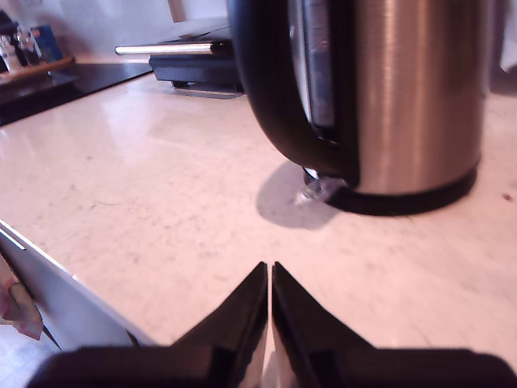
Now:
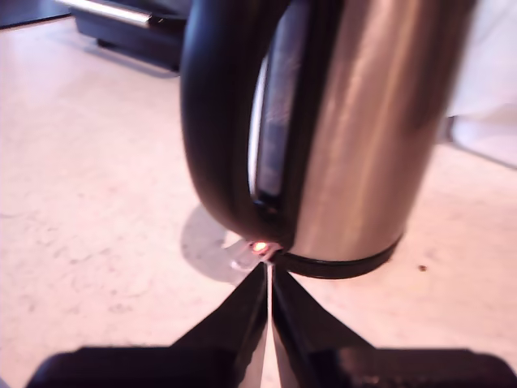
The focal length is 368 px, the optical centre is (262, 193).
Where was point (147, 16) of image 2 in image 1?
[209, 44]
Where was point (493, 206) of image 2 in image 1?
out of view
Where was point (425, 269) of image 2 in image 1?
[510, 198]
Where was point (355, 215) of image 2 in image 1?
[416, 135]
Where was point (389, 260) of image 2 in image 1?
[468, 195]
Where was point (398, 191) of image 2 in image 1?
[458, 104]
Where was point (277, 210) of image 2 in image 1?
[338, 143]
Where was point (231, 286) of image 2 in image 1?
[306, 230]
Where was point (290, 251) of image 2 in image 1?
[356, 189]
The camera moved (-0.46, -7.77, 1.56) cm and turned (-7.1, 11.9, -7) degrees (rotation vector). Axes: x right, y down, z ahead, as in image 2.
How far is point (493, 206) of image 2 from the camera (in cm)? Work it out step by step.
Same point in image 1: out of view, so can't triangulate
Depth by eye ≈ 37.9 cm
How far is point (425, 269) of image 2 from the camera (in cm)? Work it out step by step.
Same point in image 1: (510, 198)
Lens distortion: small
Without the rotation = (510, 198) rotated by (7.1, -11.9, 7) degrees = (412, 177)
Shift in y = 177 − 269 = -92 px
Pixels from centre = 177 − 193 = -16 px
Depth = (focal length × move down − pixels from centre × move ahead) ÷ shift = (368 × (-7.77) − (-16) × 1.56) ÷ (-92) = (-2859.36 − (-24.96)) ÷ (-92) = -2834.4 ÷ (-92) = 30.8 cm
